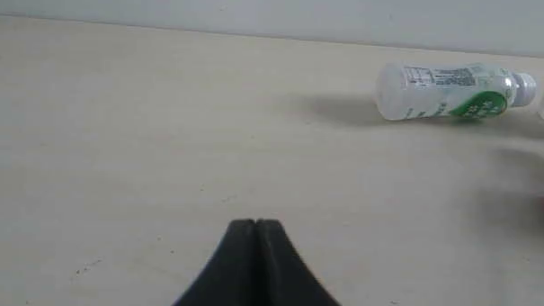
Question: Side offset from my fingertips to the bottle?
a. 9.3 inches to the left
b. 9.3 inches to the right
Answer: b

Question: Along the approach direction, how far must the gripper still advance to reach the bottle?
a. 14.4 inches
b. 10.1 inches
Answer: a

